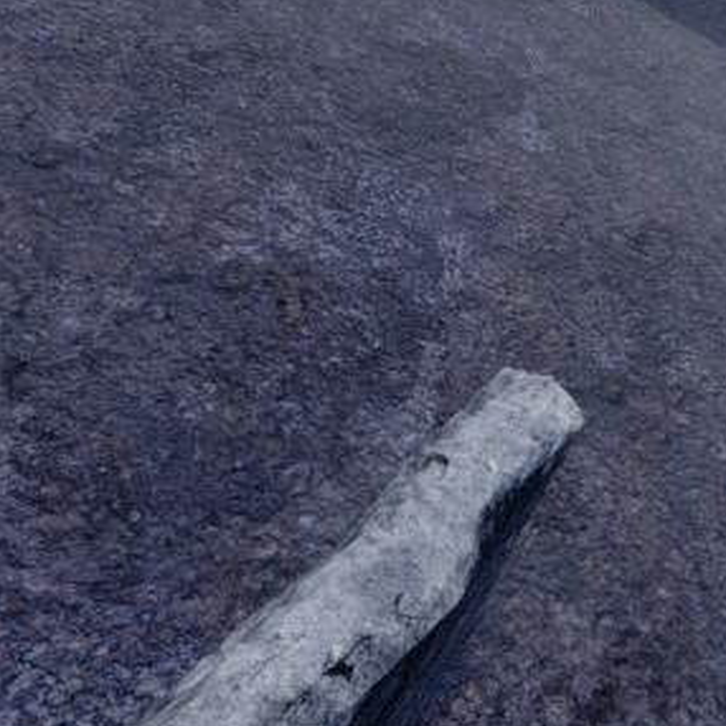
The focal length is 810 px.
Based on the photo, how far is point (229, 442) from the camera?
3749 mm

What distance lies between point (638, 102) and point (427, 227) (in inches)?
135

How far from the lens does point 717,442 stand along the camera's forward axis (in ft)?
14.5

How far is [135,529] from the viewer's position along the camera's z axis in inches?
135

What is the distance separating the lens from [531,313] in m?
4.76

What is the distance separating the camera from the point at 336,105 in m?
5.74

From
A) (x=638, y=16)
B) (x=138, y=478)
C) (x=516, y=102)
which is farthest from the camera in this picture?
(x=638, y=16)

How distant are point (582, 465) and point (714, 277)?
2.29 meters

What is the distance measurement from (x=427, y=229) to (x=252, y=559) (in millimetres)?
2394

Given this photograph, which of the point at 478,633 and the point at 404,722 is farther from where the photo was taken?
the point at 478,633

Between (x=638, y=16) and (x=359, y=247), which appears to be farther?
(x=638, y=16)

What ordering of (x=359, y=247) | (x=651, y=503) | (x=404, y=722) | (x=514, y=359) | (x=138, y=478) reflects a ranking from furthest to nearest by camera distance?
(x=359, y=247) → (x=514, y=359) → (x=651, y=503) → (x=138, y=478) → (x=404, y=722)

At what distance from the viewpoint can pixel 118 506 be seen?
3467mm

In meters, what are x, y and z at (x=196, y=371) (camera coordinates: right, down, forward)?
(-0.72, 0.01, 3.95)

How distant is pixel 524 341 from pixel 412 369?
75 centimetres

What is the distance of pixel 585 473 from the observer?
4.06m

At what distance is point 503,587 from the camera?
3573 mm

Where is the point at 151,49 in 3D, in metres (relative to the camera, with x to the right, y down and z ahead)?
(-1.41, -2.15, 5.62)

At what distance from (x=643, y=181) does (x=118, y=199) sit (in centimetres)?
392

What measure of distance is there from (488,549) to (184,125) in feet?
13.4

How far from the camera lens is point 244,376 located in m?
4.00

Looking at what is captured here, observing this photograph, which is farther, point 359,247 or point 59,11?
point 59,11

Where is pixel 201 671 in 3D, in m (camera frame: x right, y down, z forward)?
(-0.24, 0.47, 1.46)
